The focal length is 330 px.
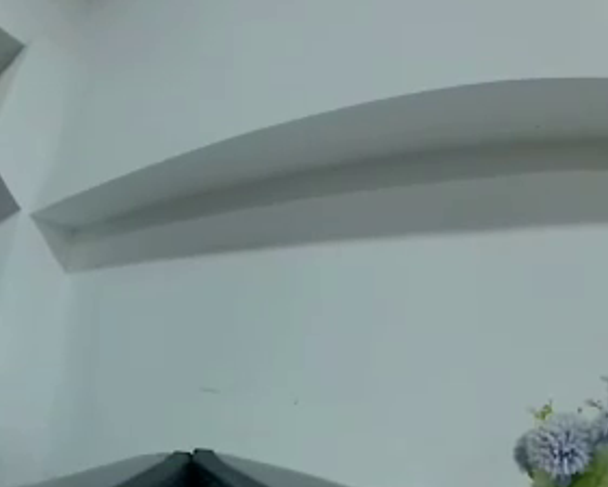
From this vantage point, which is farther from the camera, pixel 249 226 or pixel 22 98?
pixel 22 98

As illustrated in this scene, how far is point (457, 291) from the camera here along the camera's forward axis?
1.764 ft

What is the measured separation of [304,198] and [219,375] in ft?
1.294

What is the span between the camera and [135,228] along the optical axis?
79.7 centimetres

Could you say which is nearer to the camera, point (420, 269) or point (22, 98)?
point (420, 269)

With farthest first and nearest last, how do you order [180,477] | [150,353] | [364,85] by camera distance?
[150,353]
[364,85]
[180,477]

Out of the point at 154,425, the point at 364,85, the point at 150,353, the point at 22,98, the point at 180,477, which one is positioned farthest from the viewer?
the point at 22,98

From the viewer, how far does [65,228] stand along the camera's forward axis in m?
0.857

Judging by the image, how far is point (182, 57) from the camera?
0.716 m

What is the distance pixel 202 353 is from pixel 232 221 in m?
0.294

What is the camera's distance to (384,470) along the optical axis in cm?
46.1

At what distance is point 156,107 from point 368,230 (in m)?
0.533

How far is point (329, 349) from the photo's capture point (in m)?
0.558

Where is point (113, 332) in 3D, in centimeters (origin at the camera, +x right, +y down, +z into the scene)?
(-47.3, 22.0, 70.3)

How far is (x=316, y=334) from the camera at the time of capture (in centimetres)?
57.3

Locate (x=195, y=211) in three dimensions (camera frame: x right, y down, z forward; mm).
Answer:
(-252, -82, 751)

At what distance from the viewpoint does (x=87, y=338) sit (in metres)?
0.724

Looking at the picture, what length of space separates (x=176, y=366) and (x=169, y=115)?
0.549m

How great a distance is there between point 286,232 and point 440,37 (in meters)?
0.438

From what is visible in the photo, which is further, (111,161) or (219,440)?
(111,161)

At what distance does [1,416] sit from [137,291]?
545mm

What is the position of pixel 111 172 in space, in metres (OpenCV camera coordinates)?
(-0.427, -0.178, 0.657)

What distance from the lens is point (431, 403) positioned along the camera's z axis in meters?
0.485
